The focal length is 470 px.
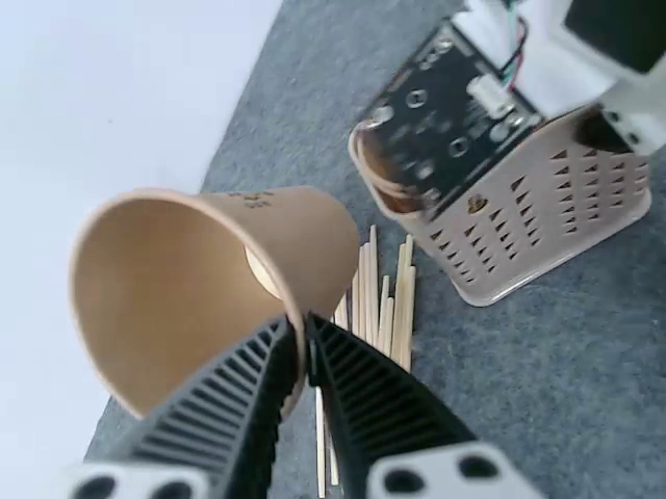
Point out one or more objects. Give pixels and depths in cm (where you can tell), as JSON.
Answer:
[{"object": "tan paper cup", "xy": [199, 282], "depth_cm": 18.9}, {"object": "beige perforated basket", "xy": [531, 218]}]

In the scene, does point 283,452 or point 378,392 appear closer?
point 378,392

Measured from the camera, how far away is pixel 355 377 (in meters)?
0.100

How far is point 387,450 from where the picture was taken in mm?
82

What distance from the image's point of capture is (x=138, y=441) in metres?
0.084

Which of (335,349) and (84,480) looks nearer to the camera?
(84,480)

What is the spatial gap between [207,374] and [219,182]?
0.337 metres

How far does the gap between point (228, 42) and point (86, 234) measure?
0.387 meters

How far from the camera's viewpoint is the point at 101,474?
7.4 cm

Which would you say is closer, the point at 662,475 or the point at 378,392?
the point at 378,392

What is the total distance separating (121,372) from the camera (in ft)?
0.517

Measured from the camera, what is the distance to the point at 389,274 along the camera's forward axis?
0.346m

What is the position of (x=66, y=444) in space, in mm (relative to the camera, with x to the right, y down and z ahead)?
(-256, 197, 468)

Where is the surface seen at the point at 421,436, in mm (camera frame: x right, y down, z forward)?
(17, 34, 85)

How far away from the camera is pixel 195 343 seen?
0.586 feet

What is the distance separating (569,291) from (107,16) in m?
0.471

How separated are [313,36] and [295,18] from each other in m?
0.032

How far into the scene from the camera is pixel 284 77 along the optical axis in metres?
0.425
